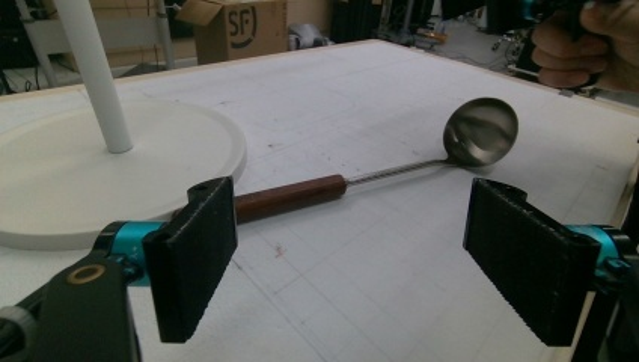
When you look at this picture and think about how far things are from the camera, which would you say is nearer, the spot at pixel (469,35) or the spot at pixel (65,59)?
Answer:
The nearer one is the spot at pixel (65,59).
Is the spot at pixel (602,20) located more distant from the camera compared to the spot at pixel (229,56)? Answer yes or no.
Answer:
no
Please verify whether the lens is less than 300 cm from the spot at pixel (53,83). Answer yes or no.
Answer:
yes
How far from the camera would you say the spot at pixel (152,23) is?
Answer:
Close to 178 cm.
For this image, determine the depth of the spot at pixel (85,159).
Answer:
Roughly 26 cm.
